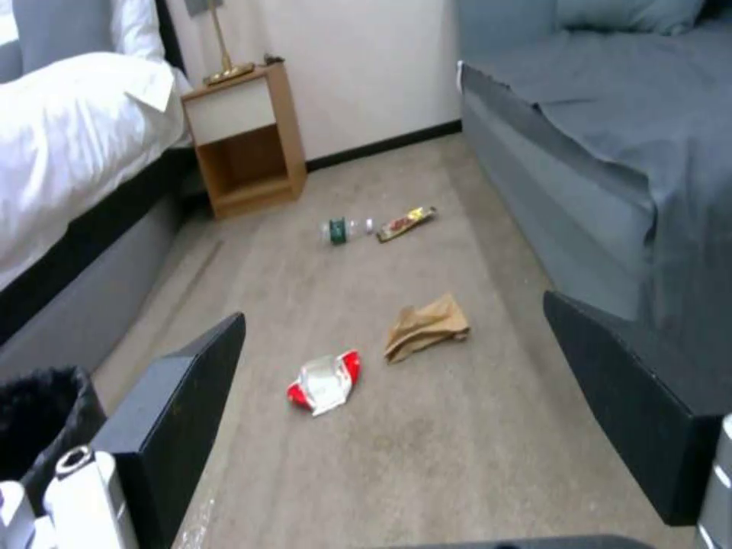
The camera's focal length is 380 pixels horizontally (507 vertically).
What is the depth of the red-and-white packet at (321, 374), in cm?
73.1
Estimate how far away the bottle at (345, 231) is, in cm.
130.5
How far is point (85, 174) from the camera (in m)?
1.050
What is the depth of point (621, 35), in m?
1.123
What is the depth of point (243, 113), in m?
1.599
